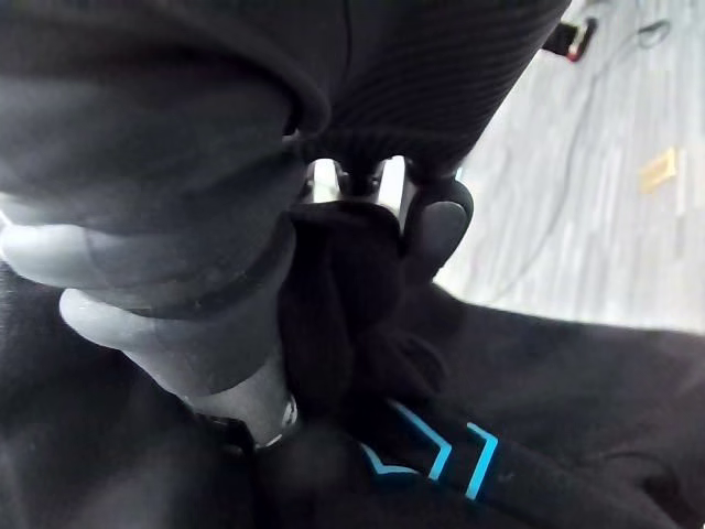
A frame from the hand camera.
The image puts the spot at (212, 326) at a depth of 2.6 inches.
The image puts the spot at (640, 193) at a depth of 38.9 inches.
The image puts the spot at (386, 142) at a depth of 3.2 inches.
The image puts the spot at (145, 252) at a depth of 2.1 inches.
